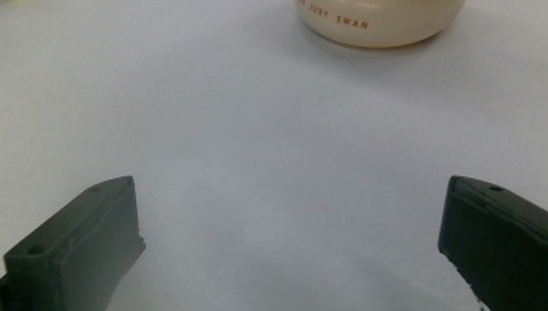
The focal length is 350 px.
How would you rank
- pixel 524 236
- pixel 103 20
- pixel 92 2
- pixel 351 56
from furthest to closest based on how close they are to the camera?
pixel 92 2, pixel 103 20, pixel 351 56, pixel 524 236

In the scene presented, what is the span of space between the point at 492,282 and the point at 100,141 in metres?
0.172

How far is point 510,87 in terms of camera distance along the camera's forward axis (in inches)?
7.27

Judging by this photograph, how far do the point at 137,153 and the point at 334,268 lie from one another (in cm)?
10.8

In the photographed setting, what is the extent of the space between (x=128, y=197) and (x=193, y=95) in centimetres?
11.6

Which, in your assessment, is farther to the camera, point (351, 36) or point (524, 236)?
point (351, 36)

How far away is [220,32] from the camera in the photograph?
234 millimetres

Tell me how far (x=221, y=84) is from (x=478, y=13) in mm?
171

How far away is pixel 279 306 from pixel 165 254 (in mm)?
49

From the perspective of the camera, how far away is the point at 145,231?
5.51 inches

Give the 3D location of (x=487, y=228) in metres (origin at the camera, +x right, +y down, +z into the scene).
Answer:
(0.048, 0.016, 0.079)

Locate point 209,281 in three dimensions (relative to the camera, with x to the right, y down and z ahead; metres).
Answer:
(-0.024, 0.046, 0.126)

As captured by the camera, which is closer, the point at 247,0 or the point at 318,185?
the point at 318,185

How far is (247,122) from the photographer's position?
0.178m

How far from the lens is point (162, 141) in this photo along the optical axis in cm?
17.2

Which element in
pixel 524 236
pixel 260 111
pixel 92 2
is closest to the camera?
pixel 524 236

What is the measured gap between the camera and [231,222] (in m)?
0.141

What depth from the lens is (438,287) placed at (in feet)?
0.396

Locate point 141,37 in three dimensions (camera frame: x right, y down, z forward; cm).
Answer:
(-9.1, -8.1, 23.6)

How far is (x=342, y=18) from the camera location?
19.7 centimetres

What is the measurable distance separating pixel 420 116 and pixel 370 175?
4.6 centimetres

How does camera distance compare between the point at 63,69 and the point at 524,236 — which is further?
the point at 63,69

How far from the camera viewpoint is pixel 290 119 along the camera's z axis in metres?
0.178
